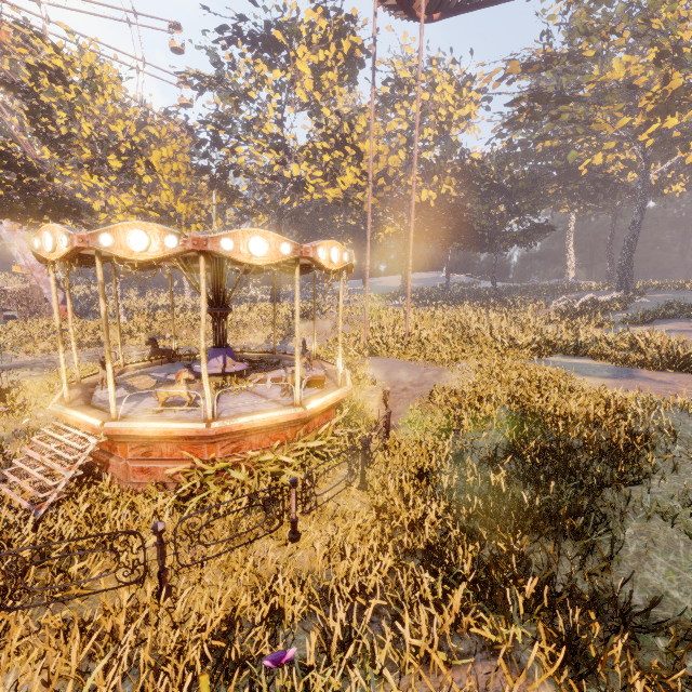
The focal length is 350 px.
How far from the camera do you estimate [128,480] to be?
24.3 feet

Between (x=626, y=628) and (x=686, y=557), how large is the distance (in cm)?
196

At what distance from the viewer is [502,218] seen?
4109 cm

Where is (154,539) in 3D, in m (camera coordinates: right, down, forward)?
(-3.48, 3.50, 6.27)

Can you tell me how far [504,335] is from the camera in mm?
16891

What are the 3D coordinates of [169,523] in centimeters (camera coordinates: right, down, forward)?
(-341, 343, 667)

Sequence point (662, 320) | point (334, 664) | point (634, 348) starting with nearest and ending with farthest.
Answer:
point (334, 664) → point (634, 348) → point (662, 320)

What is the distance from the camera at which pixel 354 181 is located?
3425cm

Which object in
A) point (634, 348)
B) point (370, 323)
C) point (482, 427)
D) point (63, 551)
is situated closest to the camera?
point (63, 551)

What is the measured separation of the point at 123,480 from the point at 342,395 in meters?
5.21

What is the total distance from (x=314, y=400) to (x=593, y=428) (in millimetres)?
6304

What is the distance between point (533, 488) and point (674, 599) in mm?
2329

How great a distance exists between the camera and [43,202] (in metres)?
20.0

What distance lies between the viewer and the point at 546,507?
5.82 metres

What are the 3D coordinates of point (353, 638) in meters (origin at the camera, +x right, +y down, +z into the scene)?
(0.08, 3.26, 3.86)

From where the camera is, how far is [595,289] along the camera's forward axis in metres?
47.1

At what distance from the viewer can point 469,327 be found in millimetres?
19078

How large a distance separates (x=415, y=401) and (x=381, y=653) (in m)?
8.24

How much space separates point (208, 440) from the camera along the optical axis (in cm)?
705

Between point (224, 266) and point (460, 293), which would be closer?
point (224, 266)

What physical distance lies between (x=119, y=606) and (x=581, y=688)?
5.44 metres

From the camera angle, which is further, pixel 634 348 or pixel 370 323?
pixel 370 323

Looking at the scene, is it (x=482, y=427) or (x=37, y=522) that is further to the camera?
(x=482, y=427)
